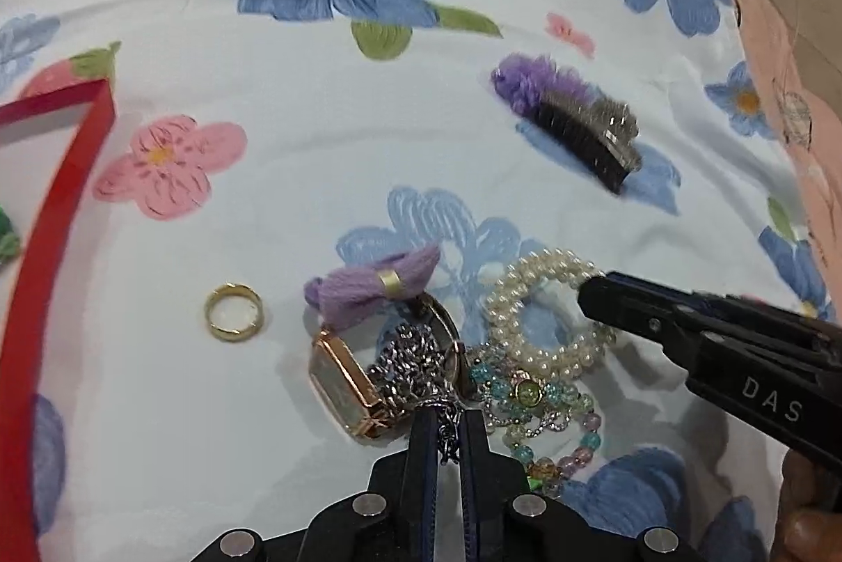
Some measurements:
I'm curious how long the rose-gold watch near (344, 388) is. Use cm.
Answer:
About 4.0 centimeters
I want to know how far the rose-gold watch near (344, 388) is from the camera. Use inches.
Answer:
About 5.3 inches
